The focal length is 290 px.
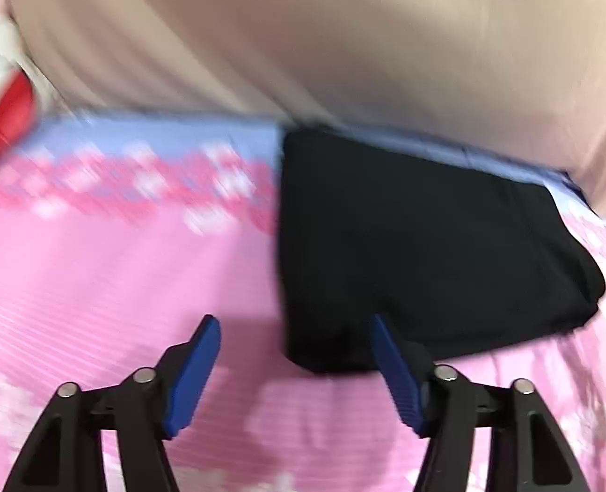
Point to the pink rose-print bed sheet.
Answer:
(85,274)

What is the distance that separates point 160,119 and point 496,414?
0.447 m

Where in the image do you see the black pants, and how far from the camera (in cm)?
(413, 256), 22.5 cm

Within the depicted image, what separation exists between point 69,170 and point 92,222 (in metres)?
0.150

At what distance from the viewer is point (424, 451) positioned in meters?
0.137

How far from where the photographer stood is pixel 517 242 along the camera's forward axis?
9.91 inches

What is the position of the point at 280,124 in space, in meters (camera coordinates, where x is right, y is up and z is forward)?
(-0.029, 0.155, 0.343)

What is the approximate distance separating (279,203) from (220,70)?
17.2 centimetres

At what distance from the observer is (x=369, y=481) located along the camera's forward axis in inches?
4.94

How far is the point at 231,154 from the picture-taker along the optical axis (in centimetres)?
33.2

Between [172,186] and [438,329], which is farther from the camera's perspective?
[172,186]

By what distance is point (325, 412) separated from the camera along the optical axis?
0.157 m

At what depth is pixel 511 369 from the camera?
0.578 feet

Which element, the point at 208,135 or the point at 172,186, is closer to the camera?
the point at 172,186

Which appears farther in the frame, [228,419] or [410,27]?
[410,27]

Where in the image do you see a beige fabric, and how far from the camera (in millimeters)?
(343,31), 196 millimeters

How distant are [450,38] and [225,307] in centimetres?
29.4

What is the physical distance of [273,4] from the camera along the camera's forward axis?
0.179 meters

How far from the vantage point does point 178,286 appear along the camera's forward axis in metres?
0.207

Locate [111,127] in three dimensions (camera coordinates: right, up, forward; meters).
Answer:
(-0.314, 0.194, 0.366)
